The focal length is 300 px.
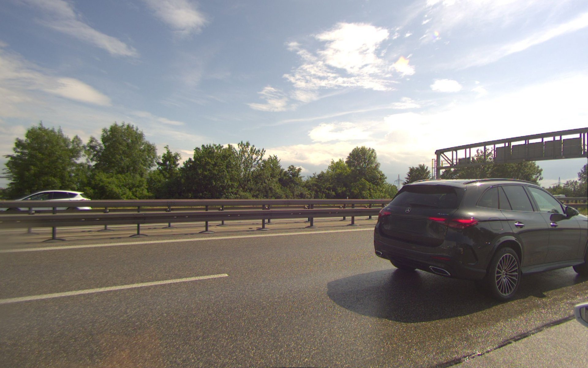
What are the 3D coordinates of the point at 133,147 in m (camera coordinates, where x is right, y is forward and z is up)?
(-18.46, 34.31, 4.22)

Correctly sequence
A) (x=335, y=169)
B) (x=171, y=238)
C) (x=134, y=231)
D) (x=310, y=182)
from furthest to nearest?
1. (x=335, y=169)
2. (x=310, y=182)
3. (x=134, y=231)
4. (x=171, y=238)

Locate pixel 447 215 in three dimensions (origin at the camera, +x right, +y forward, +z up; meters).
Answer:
(1.96, 3.92, -0.36)

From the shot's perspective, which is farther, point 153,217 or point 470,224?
point 153,217

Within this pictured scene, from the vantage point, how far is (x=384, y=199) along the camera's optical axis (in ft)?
14.8

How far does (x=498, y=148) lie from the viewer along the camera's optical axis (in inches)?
1550

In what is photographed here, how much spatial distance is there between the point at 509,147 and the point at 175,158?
46225mm

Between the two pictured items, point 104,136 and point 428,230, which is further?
point 104,136

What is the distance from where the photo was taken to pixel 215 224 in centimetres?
1159

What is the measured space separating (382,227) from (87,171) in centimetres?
3593

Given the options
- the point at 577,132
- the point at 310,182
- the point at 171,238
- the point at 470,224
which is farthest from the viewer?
the point at 310,182

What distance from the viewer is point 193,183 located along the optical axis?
32.0m

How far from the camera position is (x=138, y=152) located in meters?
33.7

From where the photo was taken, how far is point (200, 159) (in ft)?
106

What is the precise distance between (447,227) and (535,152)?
136ft

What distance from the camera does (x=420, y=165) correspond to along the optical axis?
61.9m

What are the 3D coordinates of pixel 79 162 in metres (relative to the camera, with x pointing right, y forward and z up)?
(-22.42, 31.13, 2.30)

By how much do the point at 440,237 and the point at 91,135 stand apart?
38.6m

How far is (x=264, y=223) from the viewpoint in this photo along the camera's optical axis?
1200 cm

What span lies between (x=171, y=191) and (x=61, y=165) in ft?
32.7

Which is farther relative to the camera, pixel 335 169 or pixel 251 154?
pixel 335 169

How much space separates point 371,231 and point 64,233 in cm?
921

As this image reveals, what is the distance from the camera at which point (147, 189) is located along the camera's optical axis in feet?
107
